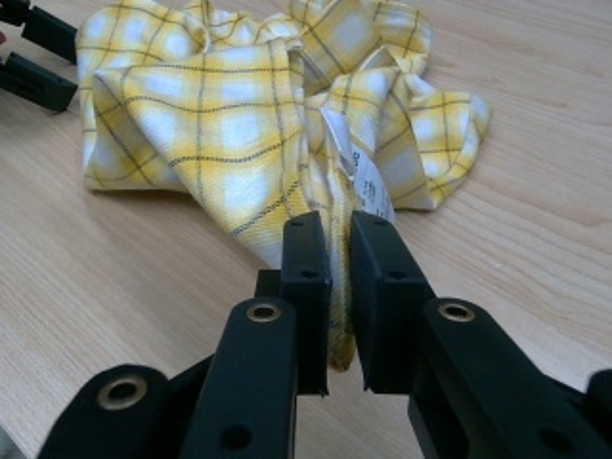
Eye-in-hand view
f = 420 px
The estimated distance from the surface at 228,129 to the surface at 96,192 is 4.8 in.
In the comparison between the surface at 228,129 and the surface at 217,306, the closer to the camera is the surface at 228,129.
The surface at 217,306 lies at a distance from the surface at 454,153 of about 6.4 in.
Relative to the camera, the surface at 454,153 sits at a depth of 9.7 in.
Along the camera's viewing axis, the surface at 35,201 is 8.6 in out.
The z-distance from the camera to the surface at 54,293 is 7.3 in.
